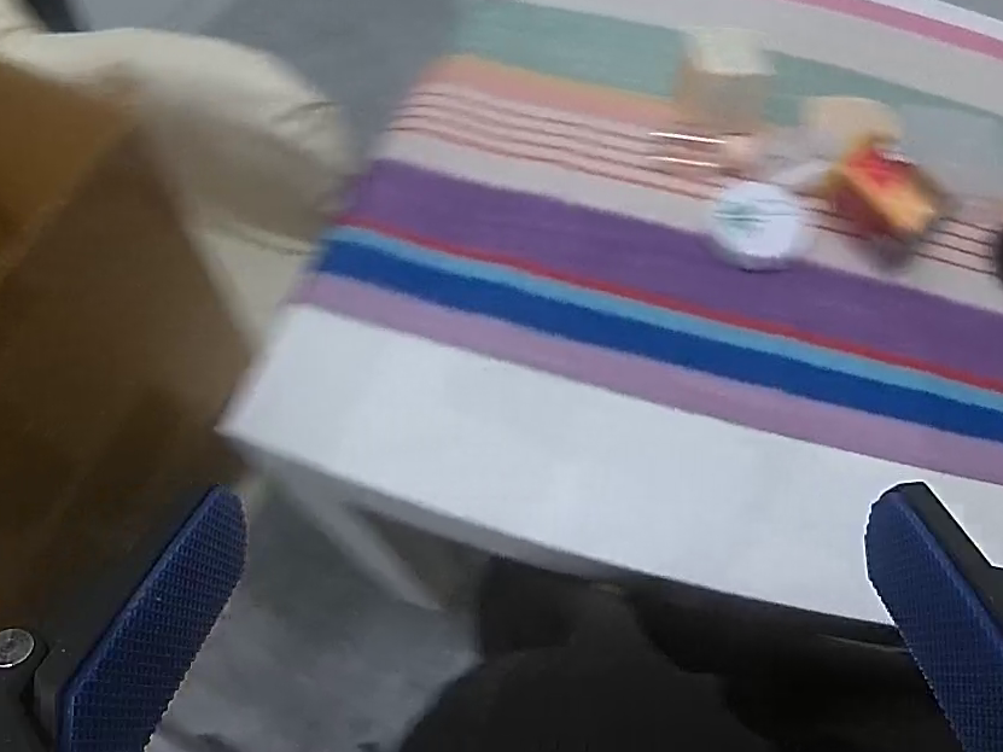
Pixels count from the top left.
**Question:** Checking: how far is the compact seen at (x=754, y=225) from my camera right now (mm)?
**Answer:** Looking through the camera, the compact seen at (x=754, y=225) is about 406 millimetres away.

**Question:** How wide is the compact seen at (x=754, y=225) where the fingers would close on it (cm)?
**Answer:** Side to side, the width of the compact seen at (x=754, y=225) is about 6.1 centimetres.

